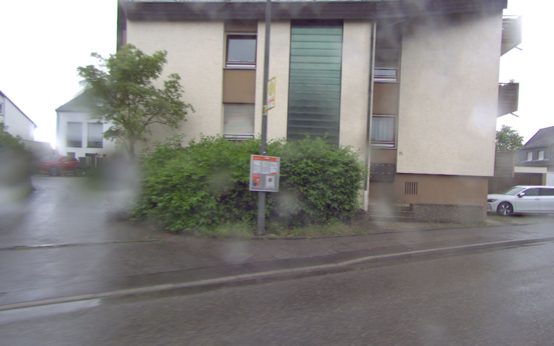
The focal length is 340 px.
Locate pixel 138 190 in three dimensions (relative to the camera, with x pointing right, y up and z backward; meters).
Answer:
(-3.91, -0.48, -9.79)

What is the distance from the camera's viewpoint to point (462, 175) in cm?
1404

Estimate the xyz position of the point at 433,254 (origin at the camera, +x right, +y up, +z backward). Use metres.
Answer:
(3.59, -1.79, -7.63)

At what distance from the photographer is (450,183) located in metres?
14.1

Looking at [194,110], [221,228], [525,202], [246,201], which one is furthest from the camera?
[525,202]

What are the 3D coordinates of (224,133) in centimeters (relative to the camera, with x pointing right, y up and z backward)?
(-207, 148, -1364)

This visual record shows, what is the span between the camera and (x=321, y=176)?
9.67 m

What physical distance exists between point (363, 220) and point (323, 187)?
1569 mm

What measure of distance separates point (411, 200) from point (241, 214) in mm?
8450

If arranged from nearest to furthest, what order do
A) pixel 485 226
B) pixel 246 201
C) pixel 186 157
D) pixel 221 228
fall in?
pixel 221 228 < pixel 246 201 < pixel 186 157 < pixel 485 226

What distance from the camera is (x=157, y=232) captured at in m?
8.68

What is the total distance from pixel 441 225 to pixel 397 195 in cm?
338

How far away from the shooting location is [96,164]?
2847cm

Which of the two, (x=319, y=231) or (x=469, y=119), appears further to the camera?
(x=469, y=119)

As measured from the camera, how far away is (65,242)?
23.5 ft

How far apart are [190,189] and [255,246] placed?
2.54 m

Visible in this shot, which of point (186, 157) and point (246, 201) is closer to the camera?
point (246, 201)

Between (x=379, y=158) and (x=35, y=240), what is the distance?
12.0 metres

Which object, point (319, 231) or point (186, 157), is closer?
point (319, 231)

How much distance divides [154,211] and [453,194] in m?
11.8

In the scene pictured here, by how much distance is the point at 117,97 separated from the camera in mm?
12288

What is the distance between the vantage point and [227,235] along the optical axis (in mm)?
8144

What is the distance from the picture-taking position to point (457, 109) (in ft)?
45.9
